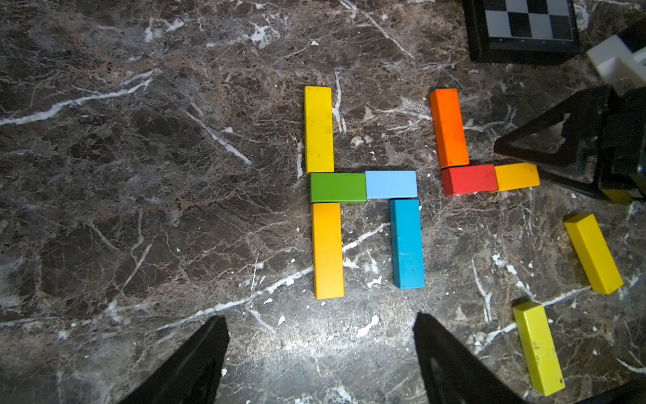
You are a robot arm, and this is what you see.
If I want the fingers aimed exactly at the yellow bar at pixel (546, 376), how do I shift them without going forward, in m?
right by 0.258 and down by 0.197

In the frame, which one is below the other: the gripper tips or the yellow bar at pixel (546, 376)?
the yellow bar at pixel (546, 376)

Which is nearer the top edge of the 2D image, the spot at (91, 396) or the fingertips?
the fingertips

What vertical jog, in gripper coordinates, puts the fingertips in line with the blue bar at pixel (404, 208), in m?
down by 0.037

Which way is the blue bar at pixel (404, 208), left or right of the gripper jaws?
right

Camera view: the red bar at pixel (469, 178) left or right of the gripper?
right

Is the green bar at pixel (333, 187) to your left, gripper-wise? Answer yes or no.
no

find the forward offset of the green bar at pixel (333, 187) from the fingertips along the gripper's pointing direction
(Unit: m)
0.157

